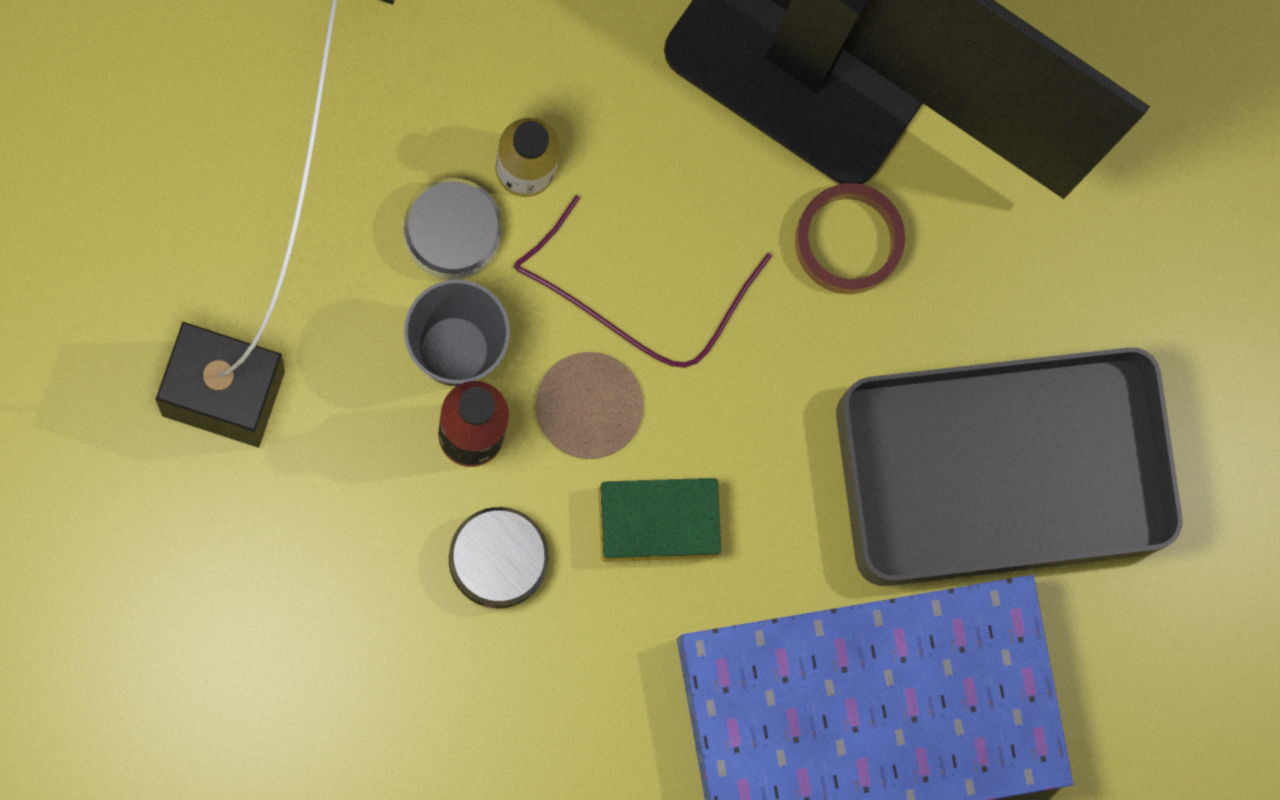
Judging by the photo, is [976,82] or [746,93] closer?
[976,82]

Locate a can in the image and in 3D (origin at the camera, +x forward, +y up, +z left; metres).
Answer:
[452,228], at (2.968, 0.148, 0.162)

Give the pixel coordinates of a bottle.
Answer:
(527,157)

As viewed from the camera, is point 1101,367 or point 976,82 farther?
point 1101,367

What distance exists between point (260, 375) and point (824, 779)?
583 millimetres

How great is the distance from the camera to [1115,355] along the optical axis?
2991mm

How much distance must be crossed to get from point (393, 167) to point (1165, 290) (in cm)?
68.9

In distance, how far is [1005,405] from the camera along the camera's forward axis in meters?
3.01

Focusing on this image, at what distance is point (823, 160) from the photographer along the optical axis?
3.03m

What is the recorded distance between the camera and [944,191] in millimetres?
3042

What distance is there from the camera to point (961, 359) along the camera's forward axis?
118.92 inches

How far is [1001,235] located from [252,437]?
2.243 feet

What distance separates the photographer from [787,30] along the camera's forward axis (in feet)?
9.60

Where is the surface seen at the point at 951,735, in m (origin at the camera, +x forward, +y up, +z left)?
(2.919, -0.284, -0.264)

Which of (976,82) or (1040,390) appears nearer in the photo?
(976,82)

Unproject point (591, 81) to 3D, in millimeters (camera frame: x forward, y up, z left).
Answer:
(3033, 281, 43)

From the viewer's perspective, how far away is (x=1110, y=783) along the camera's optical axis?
9.759 feet

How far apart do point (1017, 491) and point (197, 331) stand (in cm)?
72.4

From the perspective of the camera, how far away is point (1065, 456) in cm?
301.1
